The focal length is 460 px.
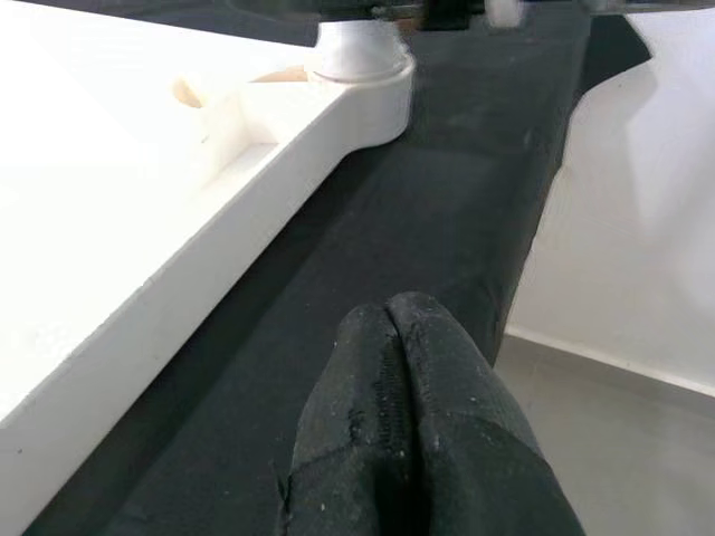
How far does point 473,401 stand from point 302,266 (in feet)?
0.476

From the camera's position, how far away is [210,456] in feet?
0.488

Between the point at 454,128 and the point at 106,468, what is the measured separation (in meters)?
0.253

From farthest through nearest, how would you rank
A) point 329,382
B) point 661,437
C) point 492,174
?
point 661,437
point 492,174
point 329,382

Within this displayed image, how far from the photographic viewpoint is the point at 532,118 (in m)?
0.293

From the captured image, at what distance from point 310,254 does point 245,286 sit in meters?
0.033

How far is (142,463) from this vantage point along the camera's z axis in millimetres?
147

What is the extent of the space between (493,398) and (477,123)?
0.260 m

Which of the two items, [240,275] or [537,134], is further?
[537,134]

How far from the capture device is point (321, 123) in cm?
21.6

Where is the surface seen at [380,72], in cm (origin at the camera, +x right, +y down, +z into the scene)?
(1.0, -10.0, 23.4)

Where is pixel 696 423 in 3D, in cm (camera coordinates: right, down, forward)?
(61.7, 28.9, 83.5)

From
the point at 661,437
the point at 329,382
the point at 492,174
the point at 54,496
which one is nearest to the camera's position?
the point at 329,382

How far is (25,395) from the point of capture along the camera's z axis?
113 millimetres

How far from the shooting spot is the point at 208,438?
0.153m

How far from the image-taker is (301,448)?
2.47 inches

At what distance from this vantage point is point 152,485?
14.2 cm

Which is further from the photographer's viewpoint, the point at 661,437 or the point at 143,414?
the point at 661,437

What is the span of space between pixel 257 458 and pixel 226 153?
0.161 m

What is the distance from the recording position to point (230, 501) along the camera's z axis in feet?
0.454

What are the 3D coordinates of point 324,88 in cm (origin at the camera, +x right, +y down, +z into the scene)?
(-1.9, -9.1, 23.3)

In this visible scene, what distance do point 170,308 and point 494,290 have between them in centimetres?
12.9
